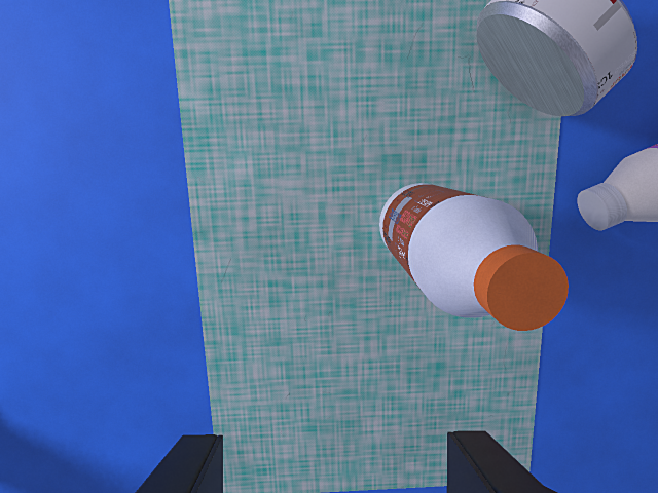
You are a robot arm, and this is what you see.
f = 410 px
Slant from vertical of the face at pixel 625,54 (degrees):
54
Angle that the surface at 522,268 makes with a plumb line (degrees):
90
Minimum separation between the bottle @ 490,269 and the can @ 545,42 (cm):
7.5
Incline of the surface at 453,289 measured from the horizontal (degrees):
62
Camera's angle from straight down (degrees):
13
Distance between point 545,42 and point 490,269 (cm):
13.8
